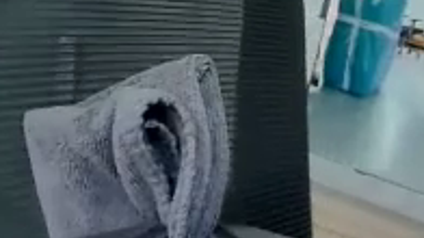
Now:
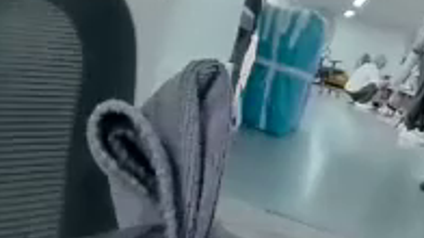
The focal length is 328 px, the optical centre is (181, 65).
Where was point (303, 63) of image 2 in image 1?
[389, 20]
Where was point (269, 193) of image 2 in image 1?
[355, 154]
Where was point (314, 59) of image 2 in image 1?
[400, 15]
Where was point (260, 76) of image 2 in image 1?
[344, 34]
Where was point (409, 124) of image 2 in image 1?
out of view
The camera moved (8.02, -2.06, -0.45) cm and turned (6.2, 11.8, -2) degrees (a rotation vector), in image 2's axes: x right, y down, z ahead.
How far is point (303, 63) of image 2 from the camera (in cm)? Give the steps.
Match in image 1: (389, 20)
Lens distortion: too large to triangulate
Depth ≈ 222.0 cm
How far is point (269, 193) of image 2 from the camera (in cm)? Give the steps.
Match in image 1: (355, 154)
Lens distortion: too large to triangulate
Depth ≈ 140.4 cm
